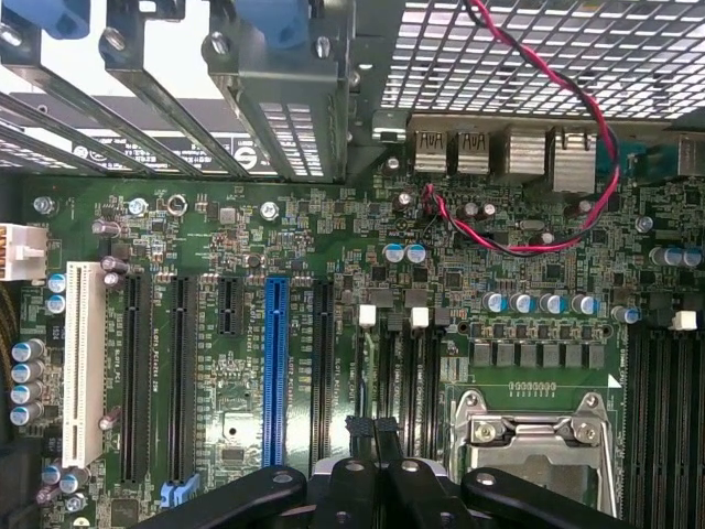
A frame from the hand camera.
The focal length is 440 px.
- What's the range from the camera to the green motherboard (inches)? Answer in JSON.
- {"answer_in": 7.7}
